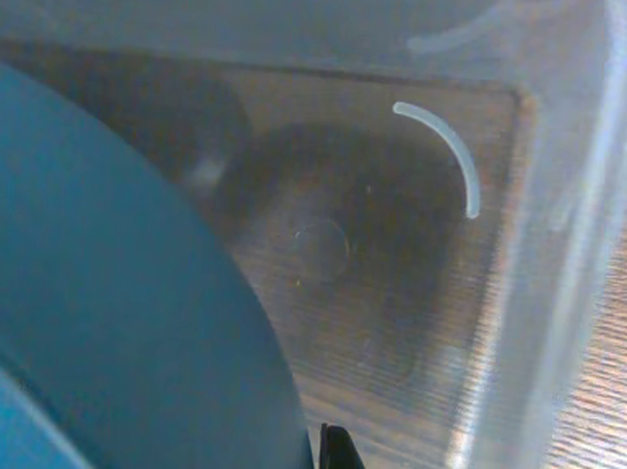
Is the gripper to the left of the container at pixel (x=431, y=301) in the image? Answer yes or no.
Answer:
Yes
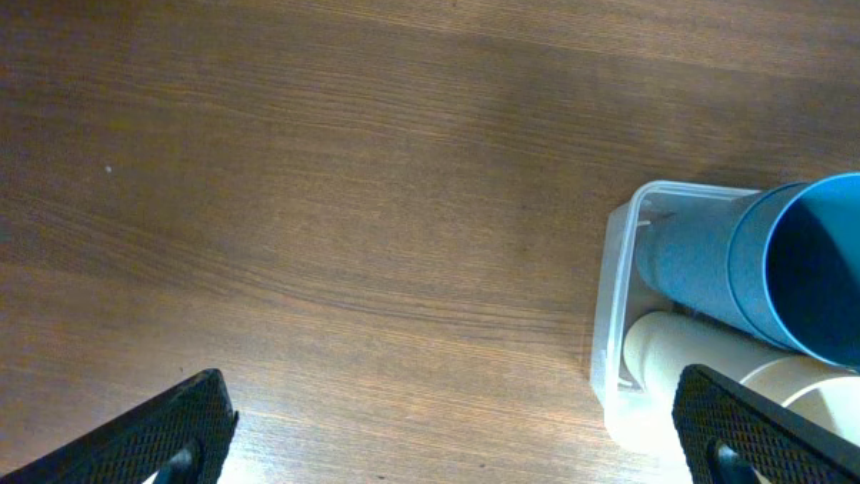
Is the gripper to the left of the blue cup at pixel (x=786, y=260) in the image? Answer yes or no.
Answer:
Yes
